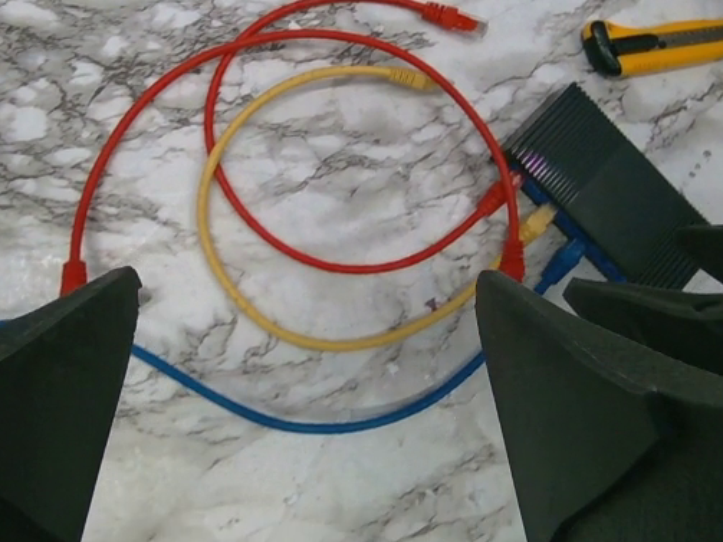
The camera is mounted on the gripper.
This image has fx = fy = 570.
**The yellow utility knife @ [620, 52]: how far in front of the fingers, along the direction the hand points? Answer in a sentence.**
That'd be 23.6 cm.

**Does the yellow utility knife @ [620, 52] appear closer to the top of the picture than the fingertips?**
Yes.

